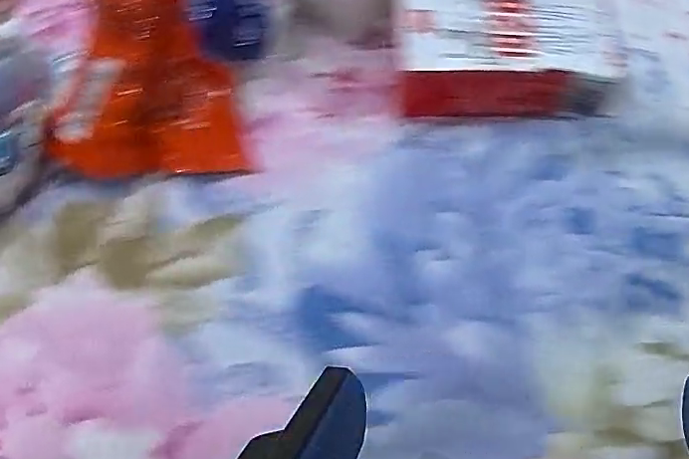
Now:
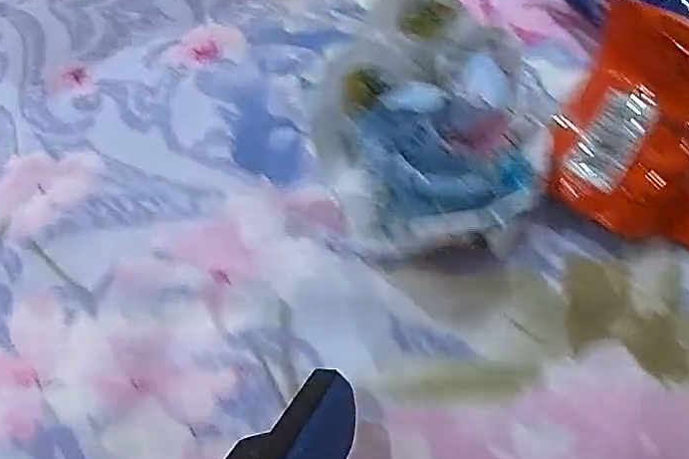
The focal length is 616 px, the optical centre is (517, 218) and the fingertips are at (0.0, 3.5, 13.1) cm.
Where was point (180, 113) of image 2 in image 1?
out of view
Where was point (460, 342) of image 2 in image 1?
out of view
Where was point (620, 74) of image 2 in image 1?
[98, 43]
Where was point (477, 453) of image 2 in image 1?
out of view
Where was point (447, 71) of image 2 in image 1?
out of view
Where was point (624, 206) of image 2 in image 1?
[99, 152]
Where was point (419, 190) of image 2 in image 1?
out of view
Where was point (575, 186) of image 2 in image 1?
[67, 146]
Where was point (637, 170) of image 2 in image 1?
[106, 120]
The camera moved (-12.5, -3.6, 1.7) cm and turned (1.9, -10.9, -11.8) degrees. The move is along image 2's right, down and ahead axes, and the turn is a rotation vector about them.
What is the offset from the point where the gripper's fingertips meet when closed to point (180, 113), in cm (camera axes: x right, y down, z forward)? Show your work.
Match in image 1: out of view, so can't triangulate
Depth ≈ 17.8 cm
Right of the camera ≈ -11.0 cm
Down from the camera ≈ -3.5 cm
Offset = (right, down, depth) - fingertips = (-11.0, -3.5, 17.8) - (0.0, 3.5, 13.1) = (-11.0, -7.0, 4.7) cm
Between the fingers? no
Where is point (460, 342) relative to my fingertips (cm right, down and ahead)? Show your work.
Match in image 1: out of view, so can't triangulate
Depth ≈ 14.7 cm
Right of the camera = (x - centre x) · depth / focal length = (460 - 517) · 14.7 / 616 = -1.4 cm
Down from the camera = (y - centre y) · depth / focal length = (342 - 218) · 14.7 / 616 = 3.0 cm
Offset = (right, down, depth) - fingertips = (-1.4, 3.0, 14.7) - (0.0, 3.5, 13.1) = (-1.4, -0.5, 1.6) cm
Between the fingers? no
